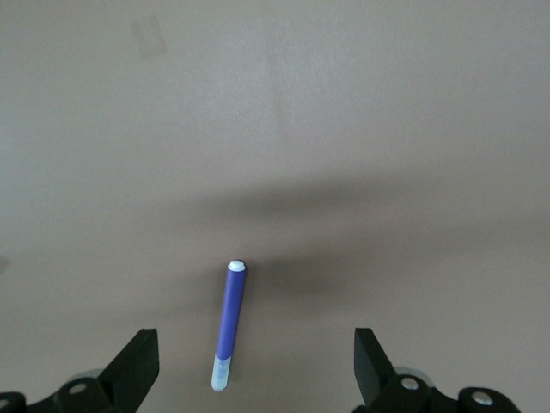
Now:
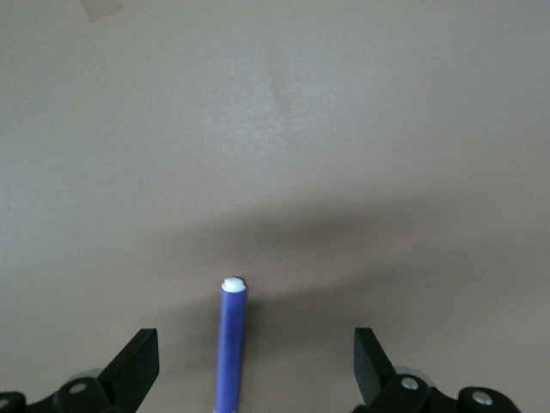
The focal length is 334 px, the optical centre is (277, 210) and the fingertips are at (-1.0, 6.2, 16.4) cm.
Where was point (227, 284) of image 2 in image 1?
[231, 264]
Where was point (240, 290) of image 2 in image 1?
[241, 269]
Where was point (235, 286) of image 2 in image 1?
[237, 267]
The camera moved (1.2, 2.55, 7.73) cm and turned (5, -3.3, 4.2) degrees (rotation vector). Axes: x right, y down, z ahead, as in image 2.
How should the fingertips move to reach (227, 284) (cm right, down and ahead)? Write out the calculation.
In image 1: (231, 264)
Lens distortion: small
Without the rotation = (231, 264) rotated by (-5, 3.3, -4.2) degrees = (255, 297)
Parallax in x = 255 - 227 = 28 px
Pixels from centre = 255 - 277 = -22 px
Depth = (focal length * move right - pixels from centre * move ahead) / parallax = (334 * 1.2 - (-22) * 7.73) / 28 = (400.8 - (-170.06)) / 28 = 570.86 / 28 = 20.4 cm
Right of the camera = (x - centre x) * depth / focal length = (227 - 277) * 20.4 / 334 = -3.1 cm
Down from the camera = (y - centre y) * depth / focal length = (284 - 210) * 20.4 / 334 = 4.5 cm
Offset = (right, down, depth) - fingertips = (-3.1, 4.5, 20.4) - (-1.0, 6.2, 16.4) = (-2.1, -1.7, 4.0) cm
Between the fingers? no
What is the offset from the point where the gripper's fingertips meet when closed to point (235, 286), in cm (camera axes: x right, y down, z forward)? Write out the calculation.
In image 1: (237, 267)
Lens distortion: small
Without the rotation = (237, 267) rotated by (-5, 3.3, -4.2) degrees = (261, 299)
Parallax in x = 261 - 235 = 26 px
Pixels from centre = 261 - 277 = -16 px
Depth = (focal length * move right - pixels from centre * move ahead) / parallax = (334 * 1.2 - (-16) * 7.73) / 26 = (400.8 - (-123.68)) / 26 = 524.48 / 26 = 20.2 cm
Right of the camera = (x - centre x) * depth / focal length = (235 - 277) * 20.2 / 334 = -2.5 cm
Down from the camera = (y - centre y) * depth / focal length = (286 - 210) * 20.2 / 334 = 4.6 cm
Offset = (right, down, depth) - fingertips = (-2.5, 4.6, 20.2) - (-1.0, 6.2, 16.4) = (-1.5, -1.6, 3.8) cm
Between the fingers? no
